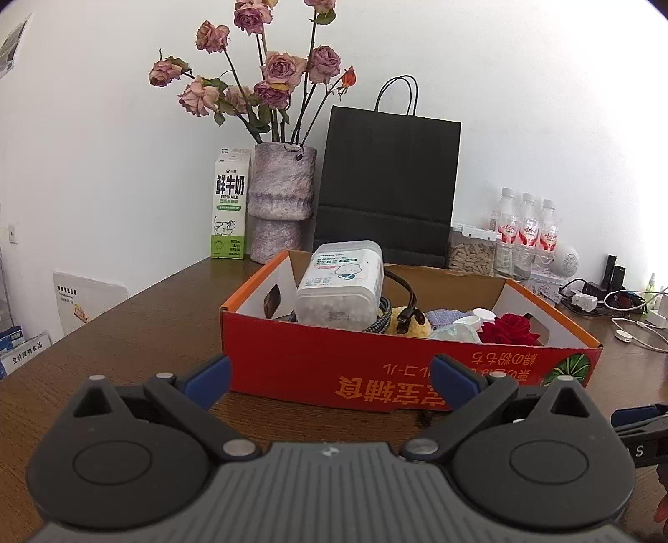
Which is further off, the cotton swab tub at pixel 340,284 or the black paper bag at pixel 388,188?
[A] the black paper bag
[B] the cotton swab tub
A
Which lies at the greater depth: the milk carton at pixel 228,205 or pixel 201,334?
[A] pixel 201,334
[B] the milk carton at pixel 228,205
B
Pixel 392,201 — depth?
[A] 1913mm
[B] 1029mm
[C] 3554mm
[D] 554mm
D
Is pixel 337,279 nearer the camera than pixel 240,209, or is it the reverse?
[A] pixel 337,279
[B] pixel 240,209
A
